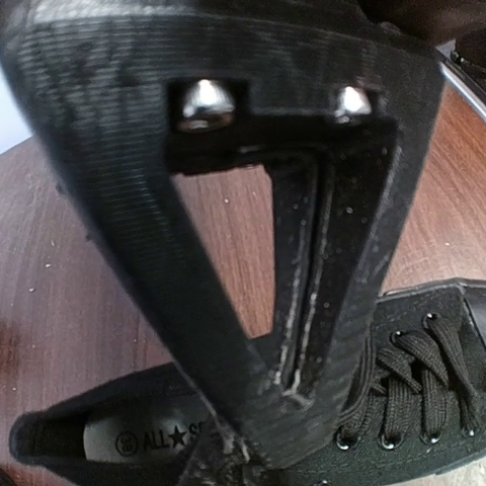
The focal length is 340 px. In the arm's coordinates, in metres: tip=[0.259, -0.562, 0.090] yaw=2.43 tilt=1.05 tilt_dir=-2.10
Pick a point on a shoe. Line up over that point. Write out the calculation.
Shoe: pixel (452, 382)
Going straight down, the gripper lands at: (278, 439)
Error right in the picture: about 0.074 m
Error up in the picture: about 0.010 m
Picture right, in the arm's axes = (cos(yaw), sin(yaw)) = (cos(2.43), sin(2.43)) = (-0.757, 0.653)
Picture up, in the arm's axes = (-sin(yaw), cos(yaw)) = (-0.653, -0.757)
Move = error right * picture right + error up * picture up = 0.074 * (-0.757, 0.653) + 0.010 * (-0.653, -0.757) = (-0.063, 0.041) m
Goal = tip + move = (0.259, -0.562) + (-0.063, 0.041) = (0.196, -0.521) m
Length of the move = sqrt((-0.063)^2 + 0.041^2) = 0.075 m
Lined up already (within 0.02 m)? 0.075 >= 0.02, so no
